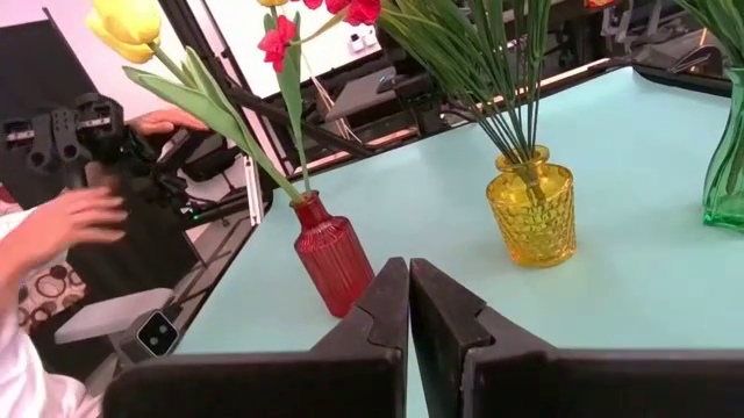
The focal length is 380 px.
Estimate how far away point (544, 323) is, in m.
0.287
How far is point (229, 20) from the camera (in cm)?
295.0
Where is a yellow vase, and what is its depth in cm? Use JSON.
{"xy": [530, 192], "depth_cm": 30.7}
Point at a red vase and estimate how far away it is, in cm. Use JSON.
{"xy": [329, 249], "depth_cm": 34.6}
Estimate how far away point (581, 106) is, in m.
0.623
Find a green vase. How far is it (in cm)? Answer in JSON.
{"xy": [724, 178], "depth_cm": 29.0}
